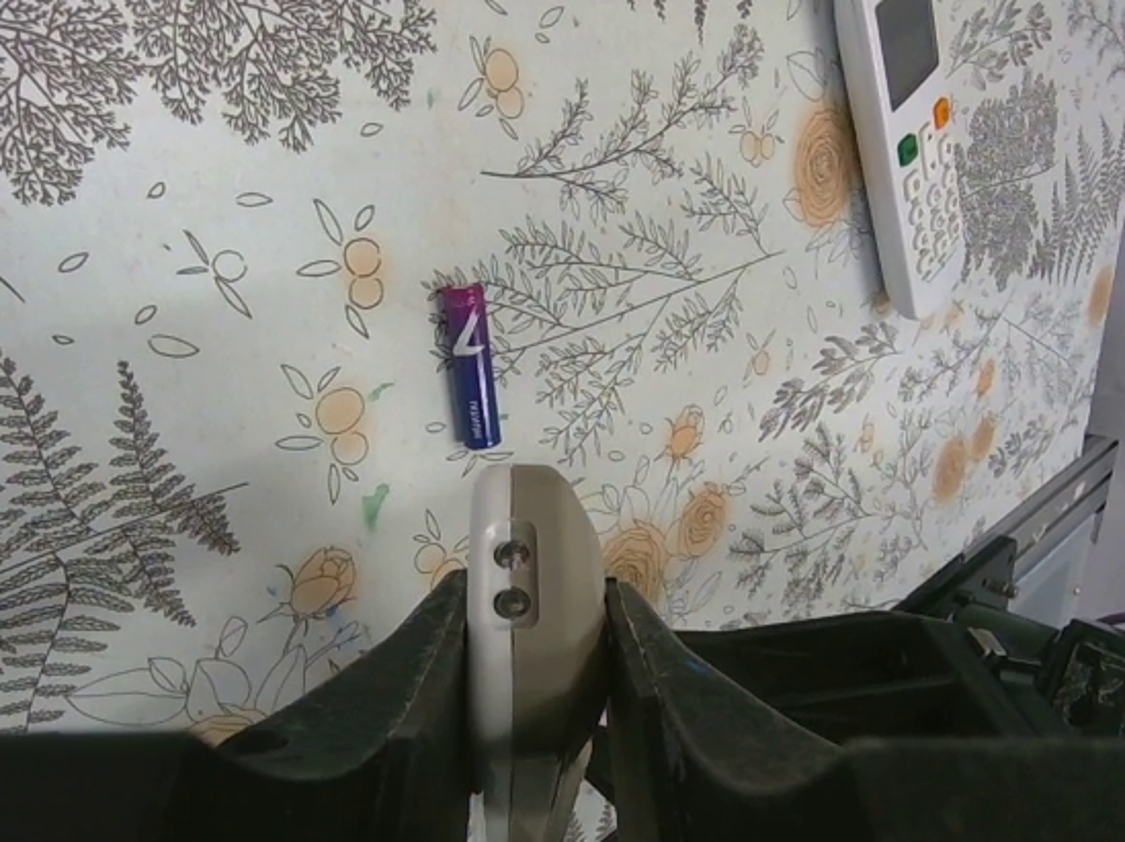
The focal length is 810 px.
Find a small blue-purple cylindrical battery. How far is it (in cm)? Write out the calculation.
Pixel: (466, 302)
Edges: (462, 287), (483, 448)
Size in pixels = √((483 - 462)² + (448 - 287)²) = 162 px
Real size ≈ 4.2 cm
Depth = focal length × real size / size in pixels = 810 × 4.2 / 162 = 21.0 cm
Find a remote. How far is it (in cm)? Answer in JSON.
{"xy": [902, 111], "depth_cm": 28.7}
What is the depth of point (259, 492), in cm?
18.7
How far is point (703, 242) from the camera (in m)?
0.266
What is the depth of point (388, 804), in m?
0.066
